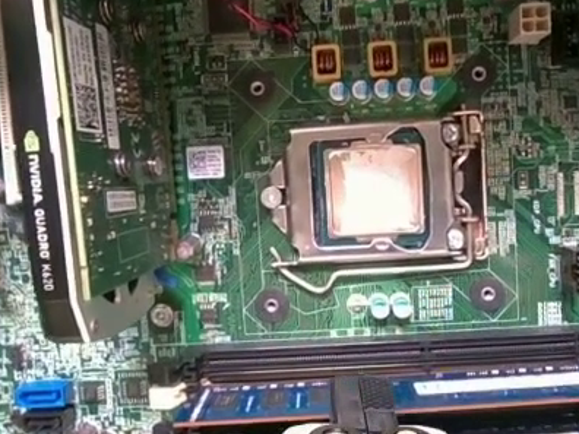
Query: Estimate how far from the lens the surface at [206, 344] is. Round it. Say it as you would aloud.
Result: Twenty-one centimetres
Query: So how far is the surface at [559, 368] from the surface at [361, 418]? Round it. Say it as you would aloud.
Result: Eight centimetres
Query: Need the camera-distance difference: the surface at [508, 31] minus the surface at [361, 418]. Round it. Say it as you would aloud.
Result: Five centimetres
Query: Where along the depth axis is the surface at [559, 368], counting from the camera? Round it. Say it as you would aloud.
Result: Eighteen centimetres
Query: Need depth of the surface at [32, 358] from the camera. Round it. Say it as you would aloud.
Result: Twenty-one centimetres
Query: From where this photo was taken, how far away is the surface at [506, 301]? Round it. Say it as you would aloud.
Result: Twenty centimetres
